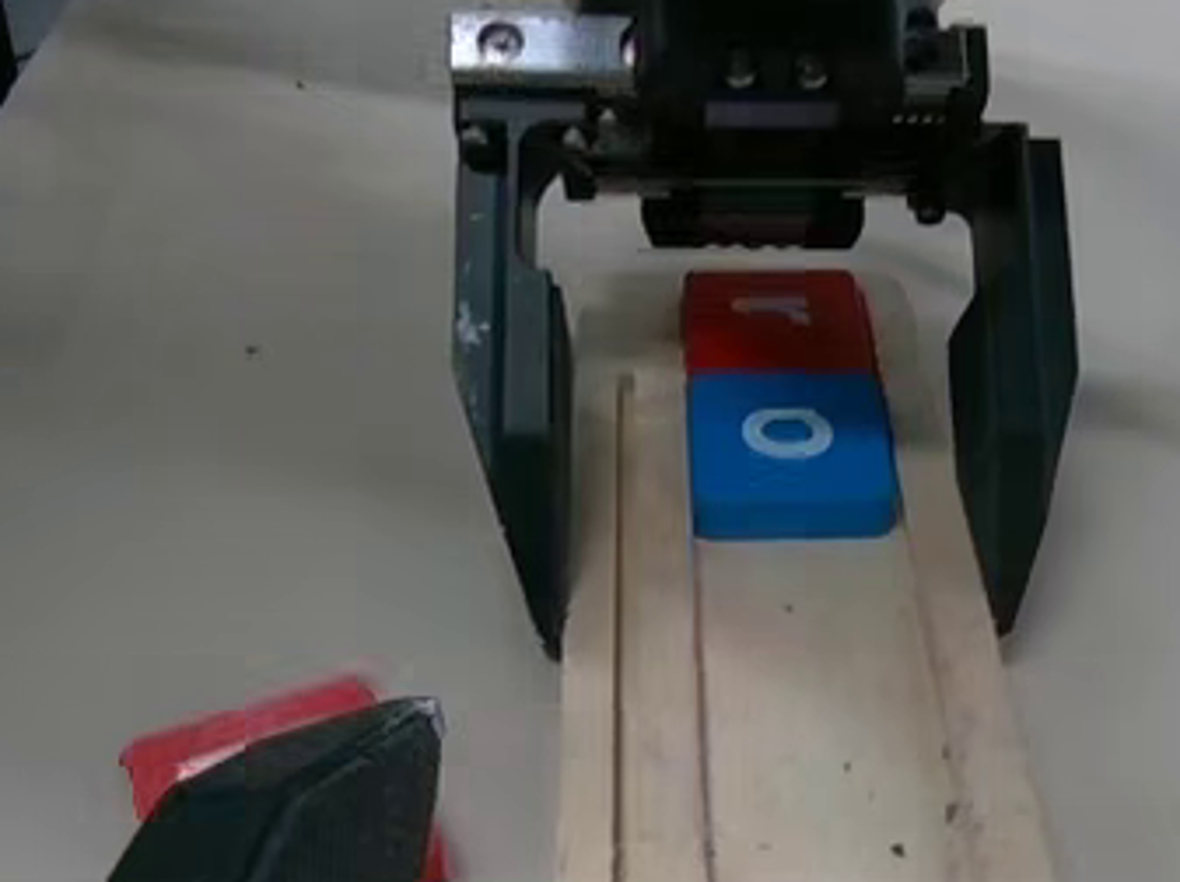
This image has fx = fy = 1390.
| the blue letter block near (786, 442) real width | 3 centimetres |
